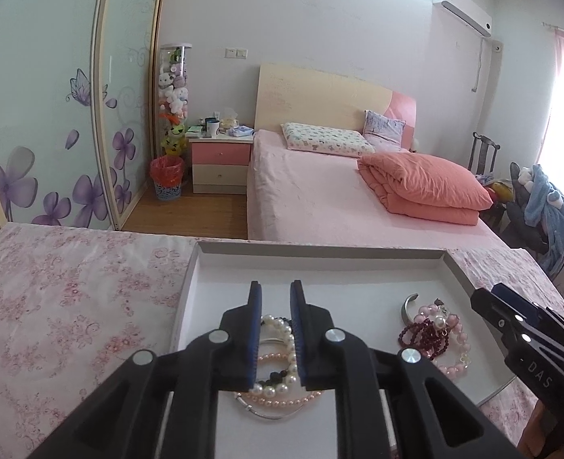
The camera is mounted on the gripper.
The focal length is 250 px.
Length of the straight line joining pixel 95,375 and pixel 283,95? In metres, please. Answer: 2.040 metres
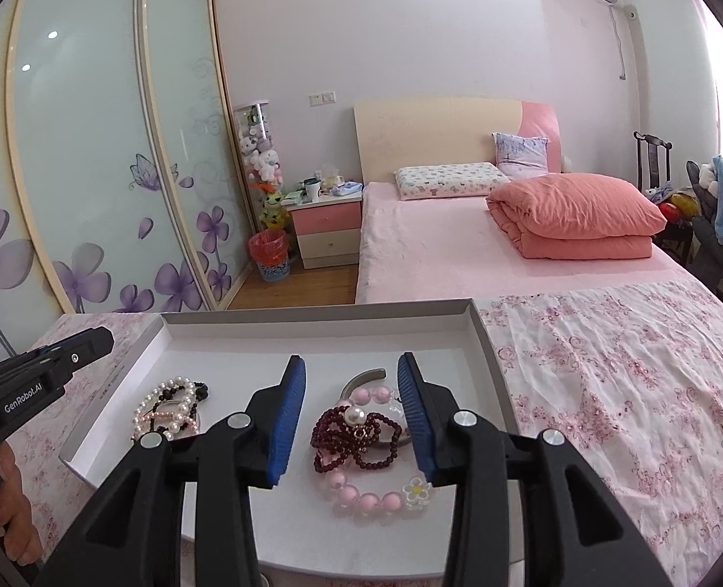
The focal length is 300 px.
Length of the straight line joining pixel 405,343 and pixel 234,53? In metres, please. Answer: 2.357 metres
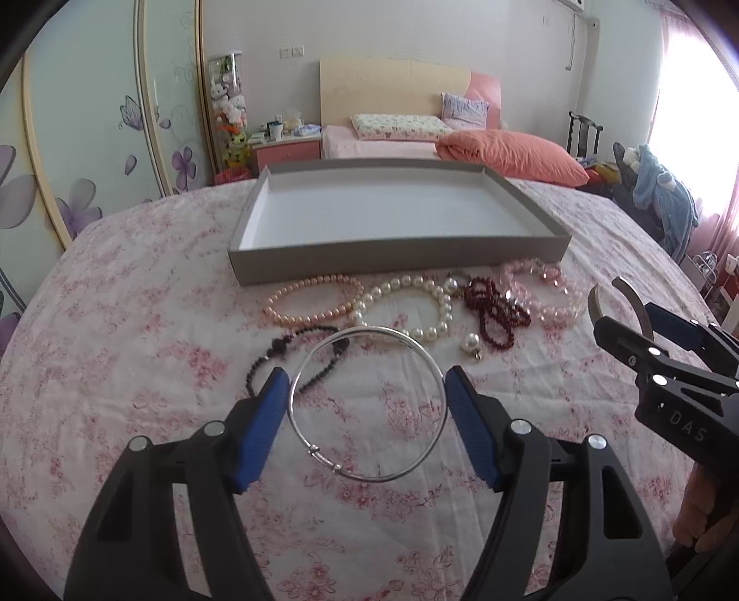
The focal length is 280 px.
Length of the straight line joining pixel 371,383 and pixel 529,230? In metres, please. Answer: 0.276 metres
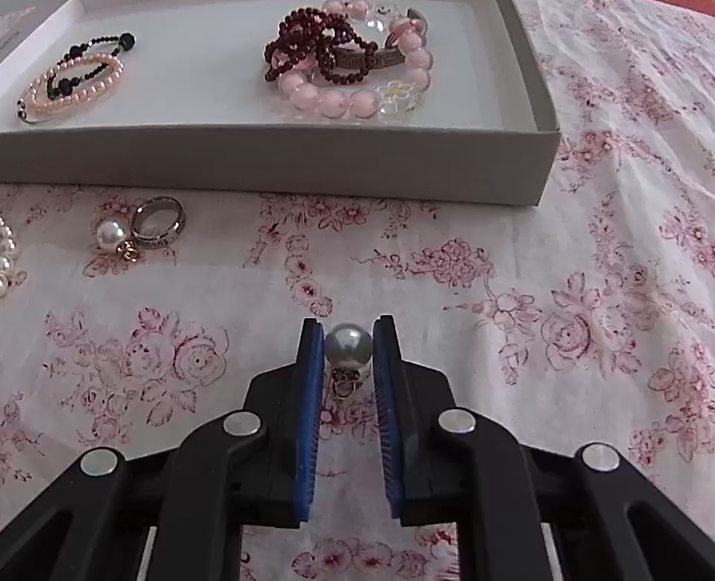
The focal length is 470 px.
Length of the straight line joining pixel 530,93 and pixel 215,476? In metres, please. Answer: 0.172 metres
